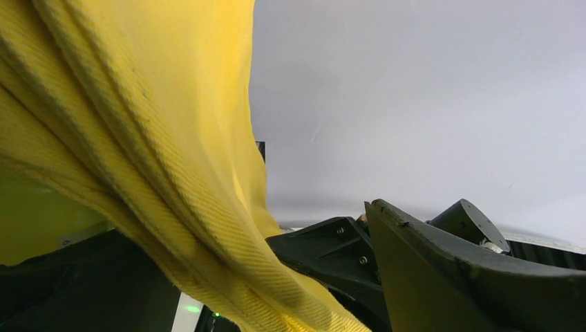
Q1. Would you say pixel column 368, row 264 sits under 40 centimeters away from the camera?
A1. yes

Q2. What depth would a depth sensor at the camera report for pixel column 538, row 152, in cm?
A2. 58 centimeters

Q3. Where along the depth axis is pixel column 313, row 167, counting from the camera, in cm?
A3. 64 centimeters

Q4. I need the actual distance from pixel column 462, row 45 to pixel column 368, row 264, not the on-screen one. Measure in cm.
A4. 36 centimeters

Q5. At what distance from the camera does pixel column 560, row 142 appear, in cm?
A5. 55 centimeters

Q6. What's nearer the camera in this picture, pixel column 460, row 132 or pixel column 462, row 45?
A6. pixel column 462, row 45

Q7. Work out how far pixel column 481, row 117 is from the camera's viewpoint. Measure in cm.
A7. 52 centimeters

